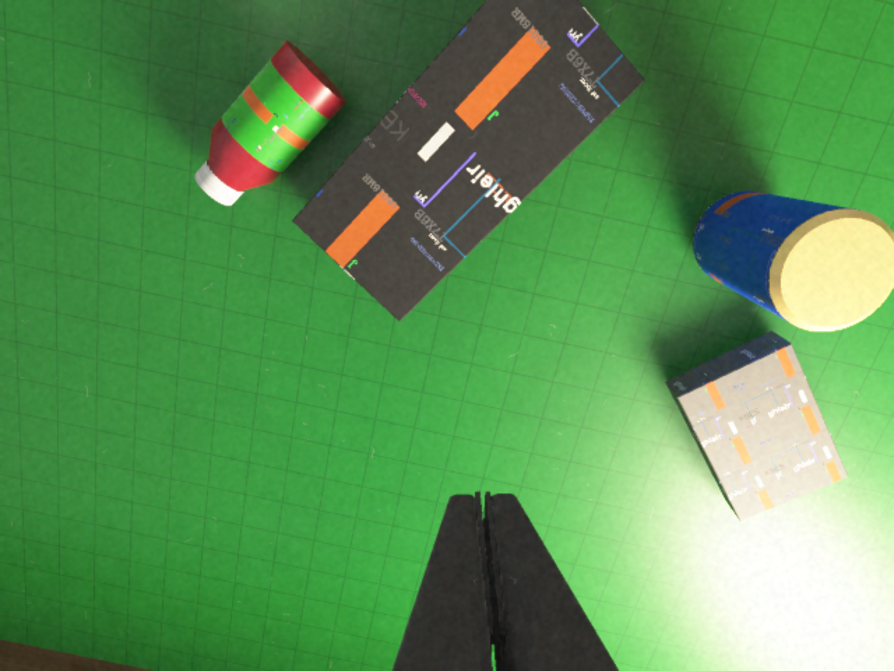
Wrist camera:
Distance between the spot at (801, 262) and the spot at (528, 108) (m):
0.175
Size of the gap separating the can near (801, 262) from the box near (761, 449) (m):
0.046
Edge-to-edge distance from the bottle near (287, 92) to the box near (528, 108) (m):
0.027
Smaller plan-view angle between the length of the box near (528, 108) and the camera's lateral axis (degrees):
45
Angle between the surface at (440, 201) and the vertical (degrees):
90
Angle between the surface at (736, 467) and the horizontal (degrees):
0
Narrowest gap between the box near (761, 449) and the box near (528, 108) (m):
0.188
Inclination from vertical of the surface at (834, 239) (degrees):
90
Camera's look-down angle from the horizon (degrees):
71
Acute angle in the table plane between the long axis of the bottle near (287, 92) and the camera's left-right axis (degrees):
43
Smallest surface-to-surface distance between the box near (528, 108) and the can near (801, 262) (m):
0.102
